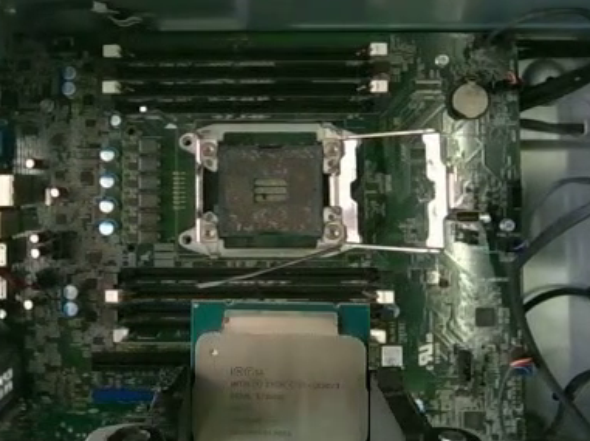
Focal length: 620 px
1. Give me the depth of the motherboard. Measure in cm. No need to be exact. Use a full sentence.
Looking through the camera, the motherboard is about 35 cm away.
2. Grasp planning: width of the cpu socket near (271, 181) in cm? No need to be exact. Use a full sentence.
The cpu socket near (271, 181) has a width of 9 cm.
